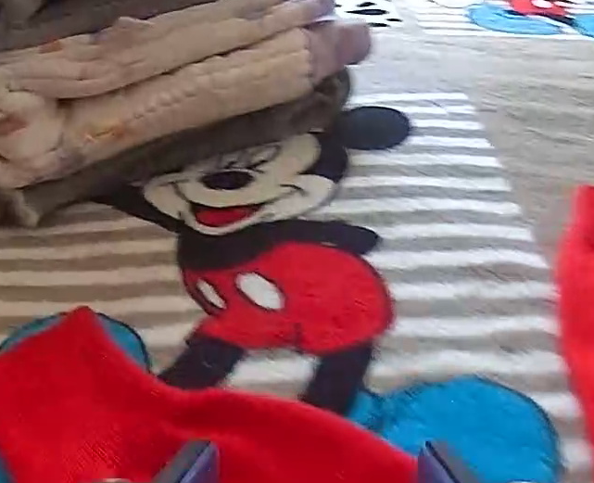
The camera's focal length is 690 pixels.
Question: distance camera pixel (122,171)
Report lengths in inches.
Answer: Maybe 14.7 inches.

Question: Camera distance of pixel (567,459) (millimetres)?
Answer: It's about 215 millimetres away.

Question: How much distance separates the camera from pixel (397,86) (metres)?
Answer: 0.475 metres.

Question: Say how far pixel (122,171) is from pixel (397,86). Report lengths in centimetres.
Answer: About 20.7 centimetres, straight-line.

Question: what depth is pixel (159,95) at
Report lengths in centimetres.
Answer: The depth is 35.7 centimetres.

